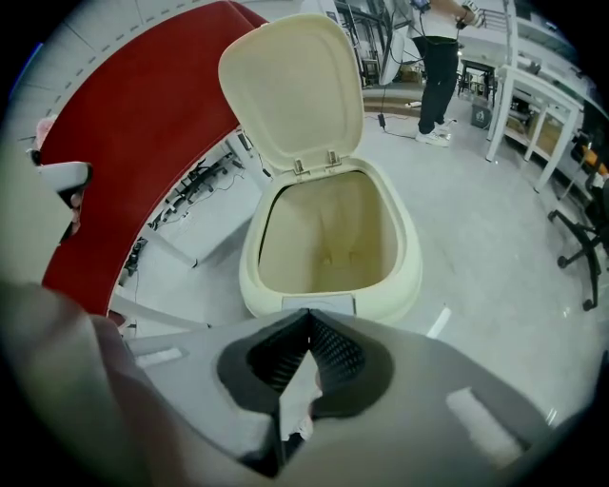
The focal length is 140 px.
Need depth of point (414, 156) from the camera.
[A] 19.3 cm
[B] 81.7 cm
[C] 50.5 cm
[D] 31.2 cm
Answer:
[B]
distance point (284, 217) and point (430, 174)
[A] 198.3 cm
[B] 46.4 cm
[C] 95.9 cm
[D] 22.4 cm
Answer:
[C]
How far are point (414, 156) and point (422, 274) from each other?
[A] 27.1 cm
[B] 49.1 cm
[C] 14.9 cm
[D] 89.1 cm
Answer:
[D]
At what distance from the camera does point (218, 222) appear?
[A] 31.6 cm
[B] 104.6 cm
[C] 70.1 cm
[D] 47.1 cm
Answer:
[B]
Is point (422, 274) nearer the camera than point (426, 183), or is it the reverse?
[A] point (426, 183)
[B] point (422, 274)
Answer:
[B]
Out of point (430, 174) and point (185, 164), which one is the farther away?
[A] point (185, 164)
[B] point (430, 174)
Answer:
[B]
